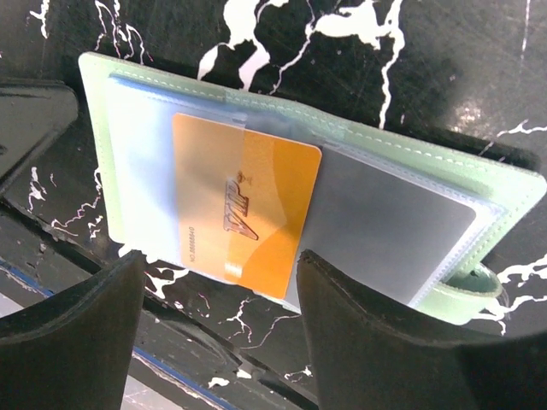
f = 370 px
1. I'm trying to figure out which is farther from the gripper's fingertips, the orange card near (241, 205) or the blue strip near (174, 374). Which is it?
blue strip
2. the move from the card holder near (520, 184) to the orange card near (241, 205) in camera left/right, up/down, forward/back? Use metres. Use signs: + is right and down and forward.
-0.081, 0.006, 0.041
